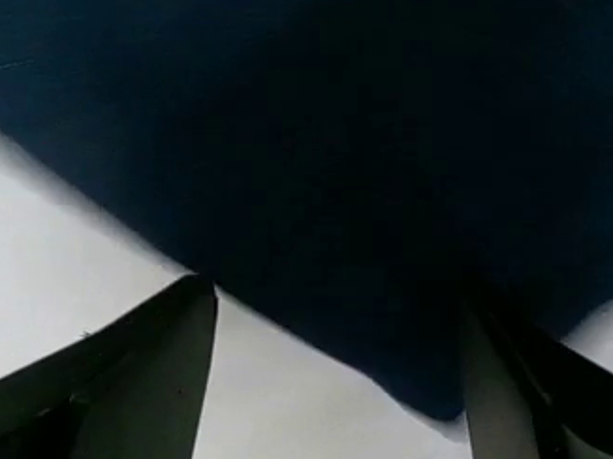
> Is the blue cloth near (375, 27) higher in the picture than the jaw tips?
yes
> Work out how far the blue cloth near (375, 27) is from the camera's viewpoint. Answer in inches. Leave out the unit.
5.5
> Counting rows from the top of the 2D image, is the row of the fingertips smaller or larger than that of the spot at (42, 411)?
smaller
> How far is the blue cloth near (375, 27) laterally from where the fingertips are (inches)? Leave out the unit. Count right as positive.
0.3
